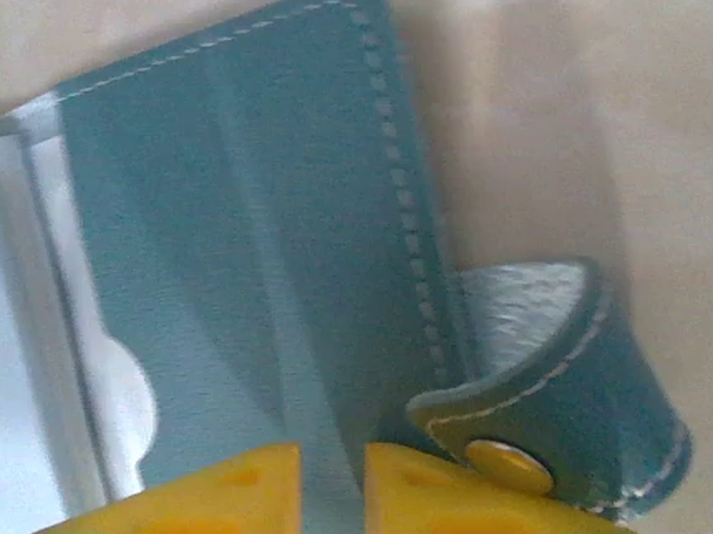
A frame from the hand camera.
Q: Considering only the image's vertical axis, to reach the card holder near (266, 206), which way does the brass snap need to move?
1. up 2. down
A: 1
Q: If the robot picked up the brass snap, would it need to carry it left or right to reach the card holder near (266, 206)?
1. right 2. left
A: 2
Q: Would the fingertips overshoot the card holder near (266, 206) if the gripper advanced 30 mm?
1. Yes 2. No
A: 1
